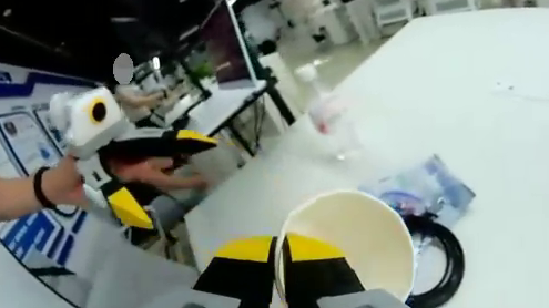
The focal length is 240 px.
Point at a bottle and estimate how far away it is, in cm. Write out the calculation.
Pixel: (327, 114)
Opposite edges: (310, 119), (344, 102)
Apparent size = sqrt((344 - 310)**2 + (119 - 102)**2) = 38 px
True size ~ 6.4 cm
Depth = focal length * true size / apparent size = 240 * 6.4 / 38 = 40.4 cm
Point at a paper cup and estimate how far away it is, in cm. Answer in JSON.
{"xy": [353, 222], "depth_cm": 10.6}
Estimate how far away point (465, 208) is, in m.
0.190
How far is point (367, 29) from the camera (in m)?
2.846
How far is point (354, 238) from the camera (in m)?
0.106
